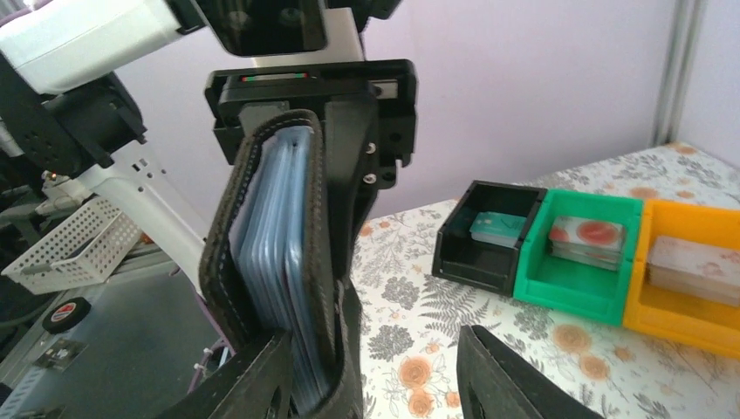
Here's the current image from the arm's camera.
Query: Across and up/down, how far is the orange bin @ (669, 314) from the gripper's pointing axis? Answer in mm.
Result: Right: 310 mm and down: 196 mm.
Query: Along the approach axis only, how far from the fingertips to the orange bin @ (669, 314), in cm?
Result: 24.8 cm.
